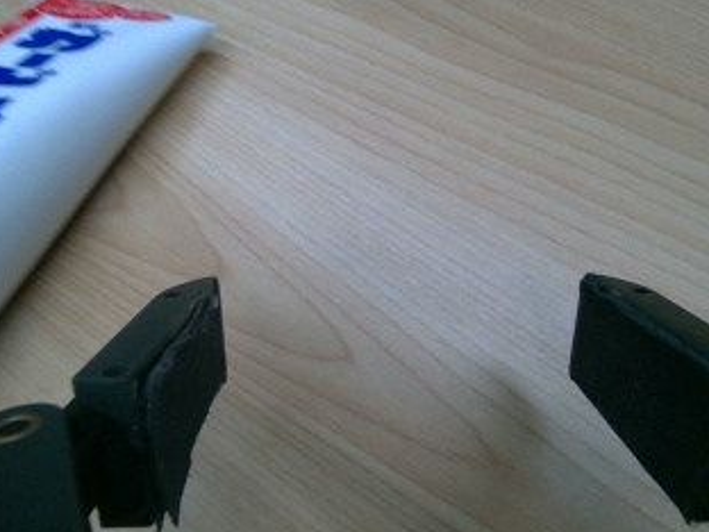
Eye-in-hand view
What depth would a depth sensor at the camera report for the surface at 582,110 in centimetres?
15.3 centimetres.

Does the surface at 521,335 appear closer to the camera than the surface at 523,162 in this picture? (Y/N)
Y.

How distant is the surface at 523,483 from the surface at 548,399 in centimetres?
2.0 centimetres.

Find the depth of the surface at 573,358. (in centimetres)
9.8 centimetres.

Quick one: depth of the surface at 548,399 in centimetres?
11.5 centimetres.

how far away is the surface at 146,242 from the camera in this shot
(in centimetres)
13.2 centimetres.

